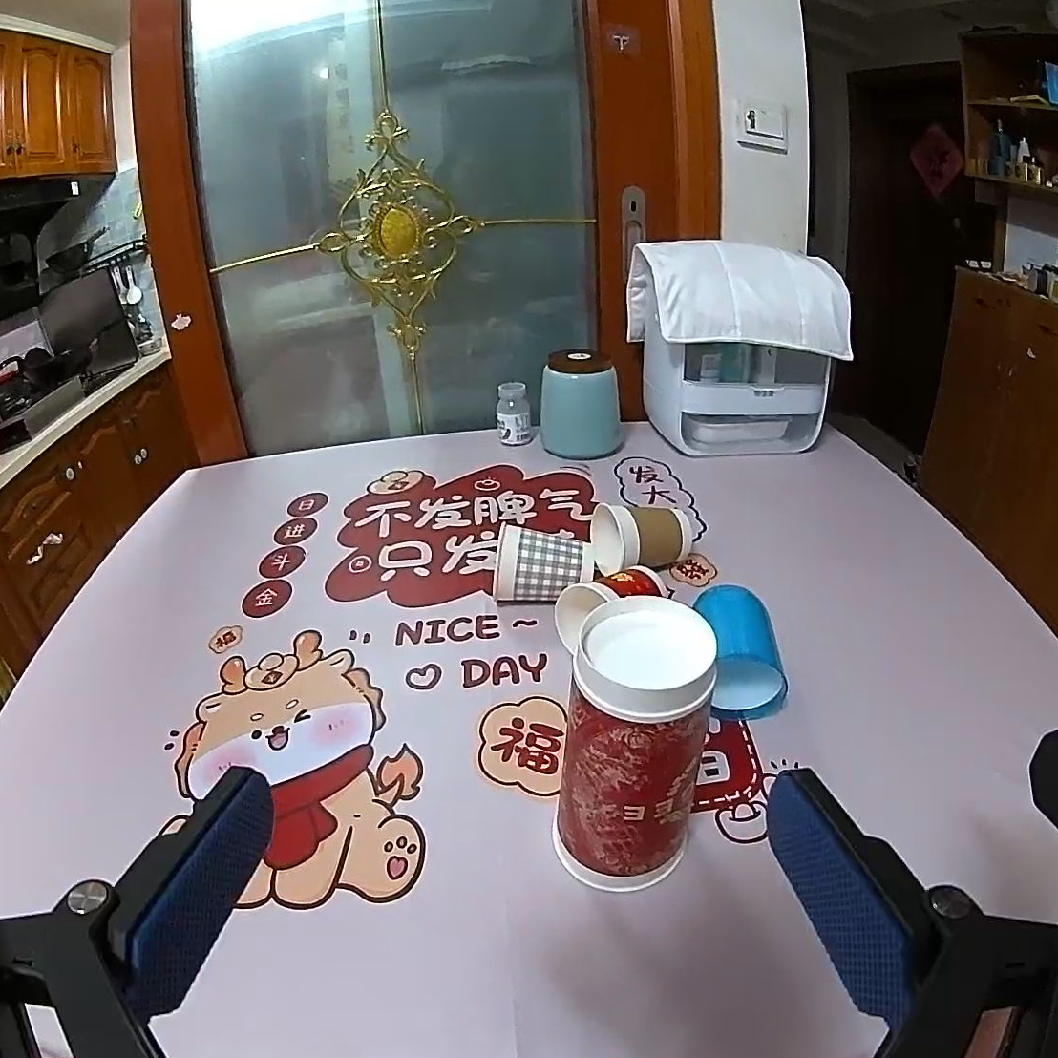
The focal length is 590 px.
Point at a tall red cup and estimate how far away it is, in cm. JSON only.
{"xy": [641, 690], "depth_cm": 23.7}
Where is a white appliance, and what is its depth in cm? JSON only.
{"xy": [742, 327], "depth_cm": 65.3}
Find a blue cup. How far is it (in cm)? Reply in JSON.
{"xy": [752, 682], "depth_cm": 41.5}
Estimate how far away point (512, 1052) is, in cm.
25.4
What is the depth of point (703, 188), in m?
0.692
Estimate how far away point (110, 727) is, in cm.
44.8
